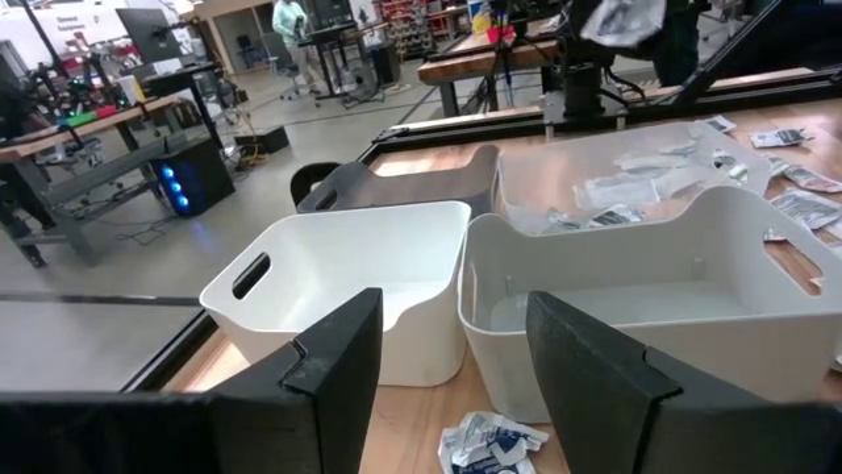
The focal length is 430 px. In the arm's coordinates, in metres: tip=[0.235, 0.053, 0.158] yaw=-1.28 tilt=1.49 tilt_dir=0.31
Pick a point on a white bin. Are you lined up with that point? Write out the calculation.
White bin: pixel (341, 290)
Going straight down, the gripper lands: below the image
Error right in the image ~ -0.131 m
Error up in the image ~ 0.287 m
Image right, in the arm's axes = (cos(yaw), sin(yaw)) = (cos(-1.28), sin(-1.28)) = (0.287, -0.958)
Image up, in the arm's axes = (-sin(yaw), cos(yaw)) = (0.958, 0.287)
Move = error right * image right + error up * image up = -0.131 * (0.287, -0.958) + 0.287 * (0.958, 0.287) = (0.237, 0.208) m
Target = tip + move = (0.235, 0.053) + (0.237, 0.208) = (0.472, 0.261) m
Distance to move = sqrt(0.237**2 + 0.208**2) = 0.315 m
Lined up (within 0.02 m)? 0.315 >= 0.02, so no
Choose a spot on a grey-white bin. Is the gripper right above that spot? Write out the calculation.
Grey-white bin: pixel (632, 290)
Going straight down, the gripper lands: below the image
Error right in the image ~ 0.130 m
Error up in the image ~ 0.207 m
Image right, in the arm's axes = (cos(yaw), sin(yaw)) = (cos(-1.28), sin(-1.28)) = (0.287, -0.958)
Image up, in the arm's axes = (-sin(yaw), cos(yaw)) = (0.958, 0.287)
Move = error right * image right + error up * image up = 0.130 * (0.287, -0.958) + 0.207 * (0.958, 0.287) = (0.236, -0.065) m
Target = tip + move = (0.235, 0.053) + (0.236, -0.065) = (0.471, -0.012) m
Distance to move = sqrt(0.236**2 + (-0.065)**2) = 0.245 m
Lined up (within 0.02 m)? 0.245 >= 0.02, so no
